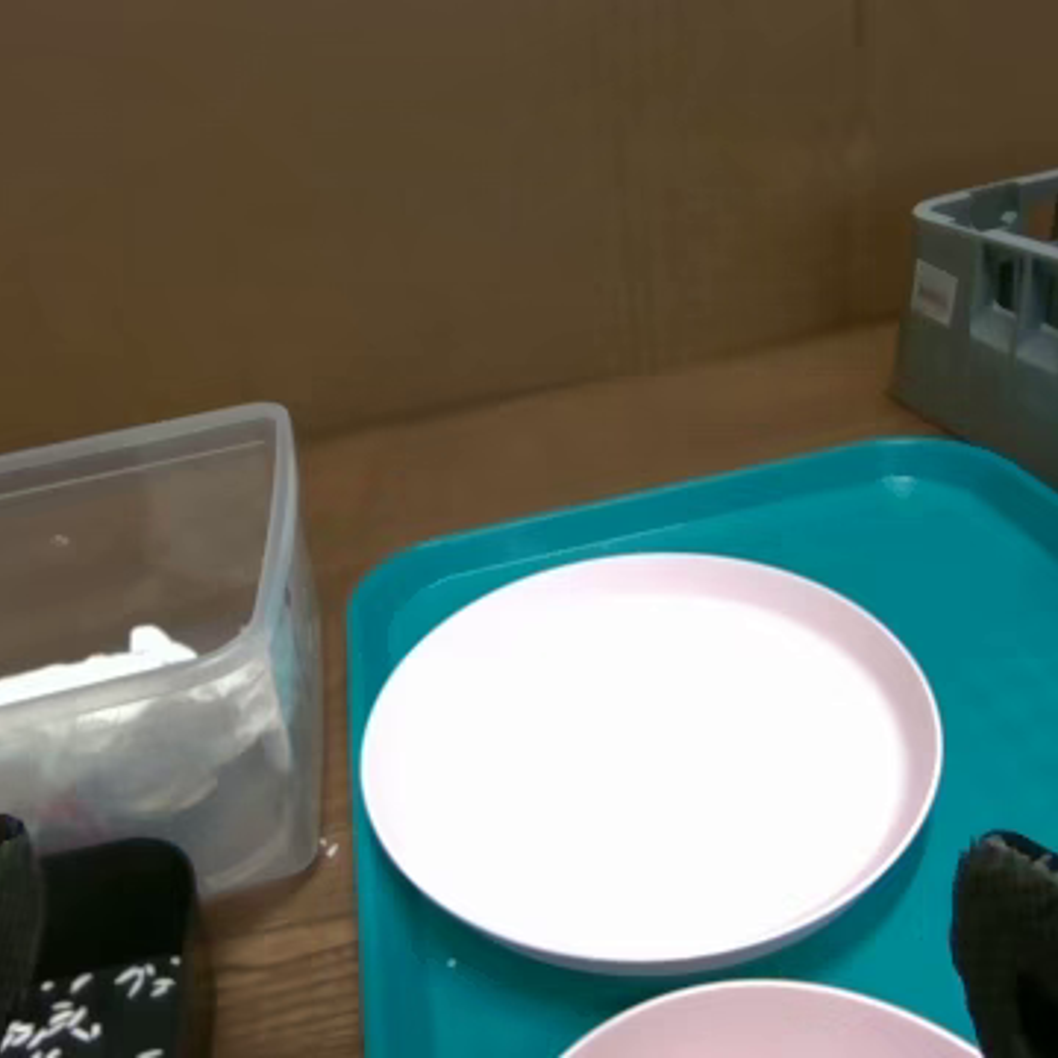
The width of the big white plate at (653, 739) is 180 millimeters.
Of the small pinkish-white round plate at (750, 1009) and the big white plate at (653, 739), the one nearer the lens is the small pinkish-white round plate.
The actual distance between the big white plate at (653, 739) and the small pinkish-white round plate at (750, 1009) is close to 134 millimeters.
